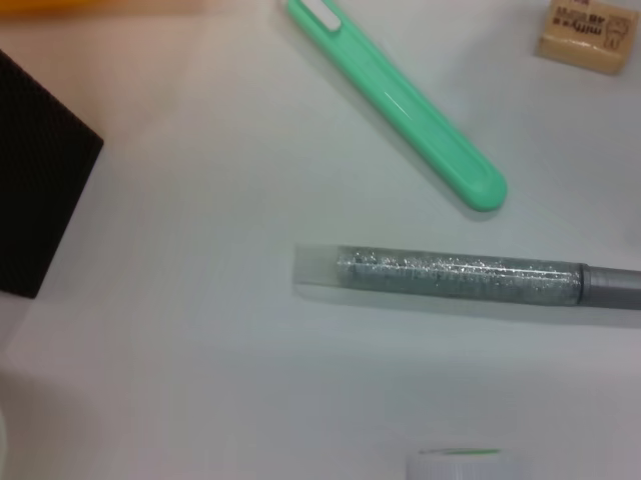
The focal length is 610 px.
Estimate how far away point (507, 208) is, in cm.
22.8
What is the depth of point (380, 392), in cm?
21.7
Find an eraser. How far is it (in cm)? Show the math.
Location: (586, 35)
Endpoints: (545, 22), (632, 46)
Size in the image = sqrt((632 - 545)^2 + (46 - 22)^2) = 90 px
True size: about 3.2 cm
Depth = focal length * true size / size in the image = 610 * 3.2 / 90 = 21.7 cm
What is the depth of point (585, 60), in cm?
23.2
